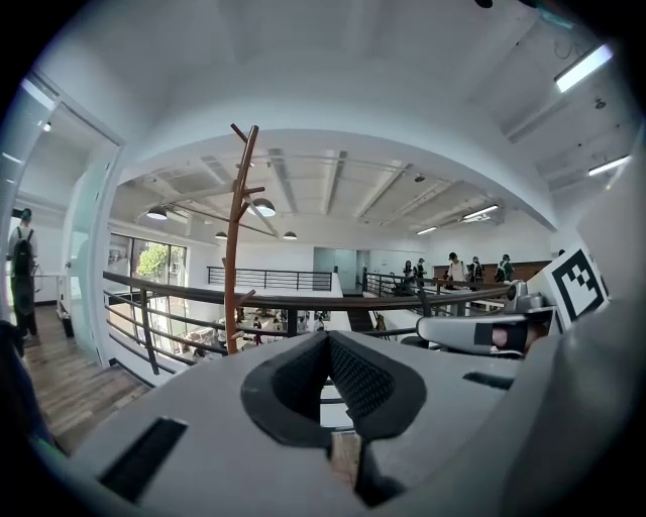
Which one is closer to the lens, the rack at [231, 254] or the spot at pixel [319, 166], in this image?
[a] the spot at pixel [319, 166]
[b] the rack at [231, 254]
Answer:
[b] the rack at [231, 254]
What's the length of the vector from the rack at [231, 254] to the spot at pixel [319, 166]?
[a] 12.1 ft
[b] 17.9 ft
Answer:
[a] 12.1 ft
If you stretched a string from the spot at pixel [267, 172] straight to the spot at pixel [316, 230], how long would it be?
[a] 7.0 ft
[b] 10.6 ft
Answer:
[b] 10.6 ft
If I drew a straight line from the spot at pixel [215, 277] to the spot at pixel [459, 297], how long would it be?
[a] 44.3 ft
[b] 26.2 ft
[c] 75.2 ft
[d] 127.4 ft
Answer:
[b] 26.2 ft
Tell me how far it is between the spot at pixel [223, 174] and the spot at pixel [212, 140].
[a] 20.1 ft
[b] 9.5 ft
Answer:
[b] 9.5 ft
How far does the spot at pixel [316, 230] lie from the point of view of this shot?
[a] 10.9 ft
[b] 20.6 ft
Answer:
[b] 20.6 ft
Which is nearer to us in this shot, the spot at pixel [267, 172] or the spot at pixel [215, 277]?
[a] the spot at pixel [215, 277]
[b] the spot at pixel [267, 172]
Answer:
[b] the spot at pixel [267, 172]
